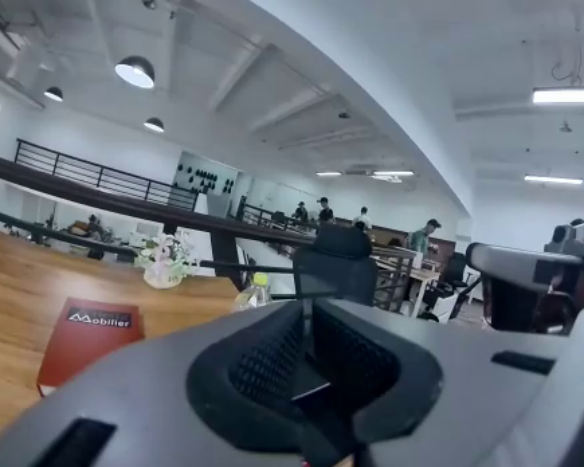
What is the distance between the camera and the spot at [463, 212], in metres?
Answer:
3.53 m
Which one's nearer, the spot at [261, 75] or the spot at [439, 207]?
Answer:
the spot at [261, 75]
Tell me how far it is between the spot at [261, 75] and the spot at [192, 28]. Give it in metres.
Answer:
1.59 m
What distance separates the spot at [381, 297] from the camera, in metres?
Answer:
2.27 m
